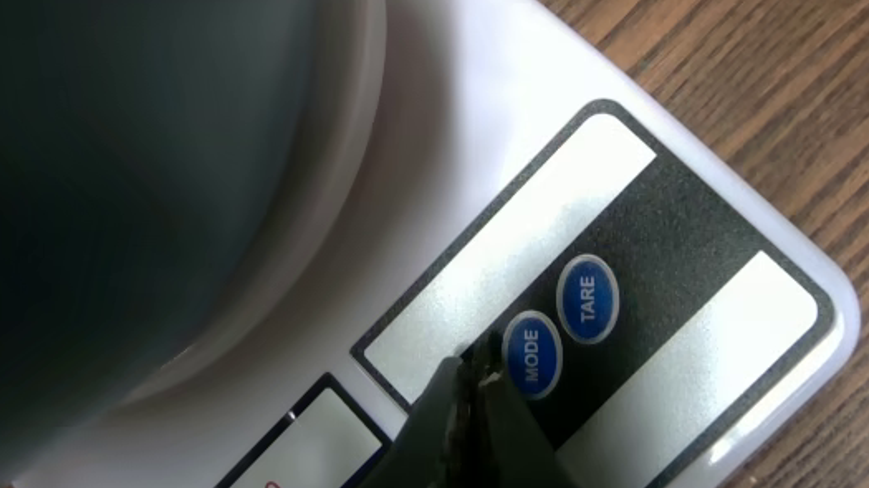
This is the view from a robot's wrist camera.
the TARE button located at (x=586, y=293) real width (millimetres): 11
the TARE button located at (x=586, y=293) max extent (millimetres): 16
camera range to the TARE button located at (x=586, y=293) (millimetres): 96
